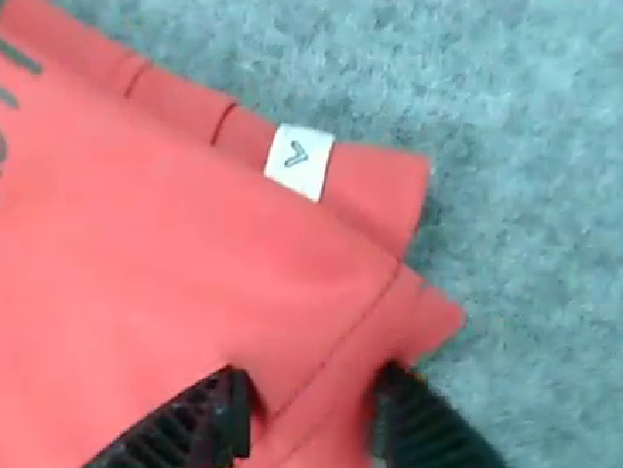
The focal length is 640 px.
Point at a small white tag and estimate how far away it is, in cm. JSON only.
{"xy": [298, 161], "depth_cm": 12.4}
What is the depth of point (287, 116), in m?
0.13
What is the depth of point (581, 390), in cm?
15.4
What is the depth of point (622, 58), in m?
0.13
